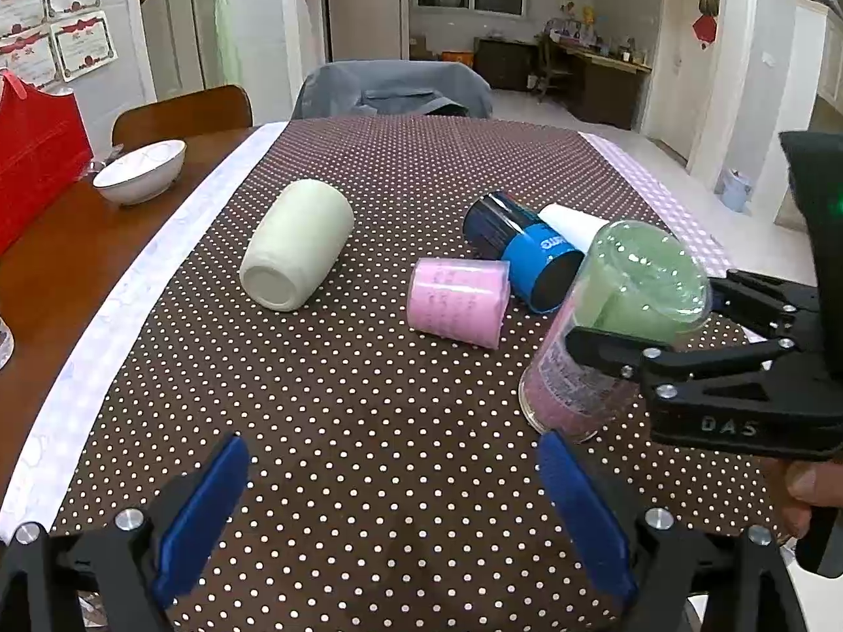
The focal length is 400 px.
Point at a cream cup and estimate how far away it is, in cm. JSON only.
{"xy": [297, 246], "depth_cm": 29.7}
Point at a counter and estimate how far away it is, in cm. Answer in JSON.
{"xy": [363, 413], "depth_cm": 25.9}
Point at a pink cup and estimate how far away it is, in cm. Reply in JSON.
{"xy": [457, 302], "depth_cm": 26.8}
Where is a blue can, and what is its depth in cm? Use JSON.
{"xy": [523, 259], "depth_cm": 30.0}
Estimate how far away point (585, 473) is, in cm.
8.6
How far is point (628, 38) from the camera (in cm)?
280.7
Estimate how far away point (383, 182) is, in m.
0.502
